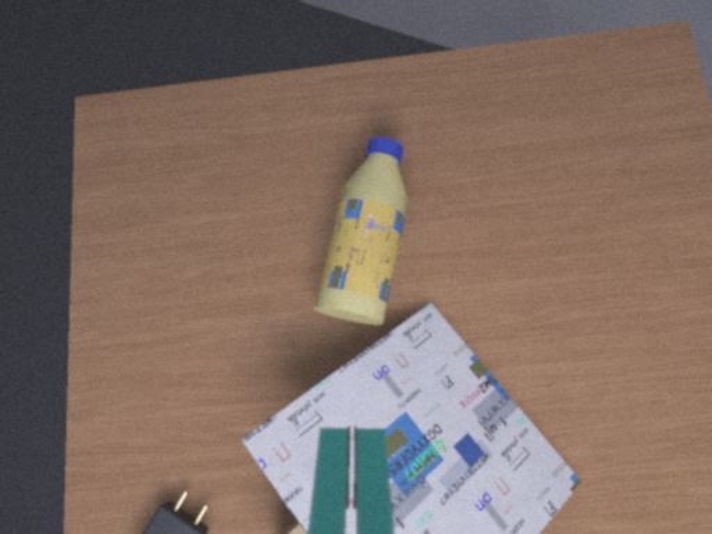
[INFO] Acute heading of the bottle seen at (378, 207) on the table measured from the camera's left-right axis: 78°
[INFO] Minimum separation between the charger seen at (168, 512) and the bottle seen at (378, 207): 169 mm
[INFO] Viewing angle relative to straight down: 14°
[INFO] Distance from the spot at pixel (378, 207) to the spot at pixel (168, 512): 277 mm
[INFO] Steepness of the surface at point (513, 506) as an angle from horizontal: 27°
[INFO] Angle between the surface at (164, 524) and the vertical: 90°
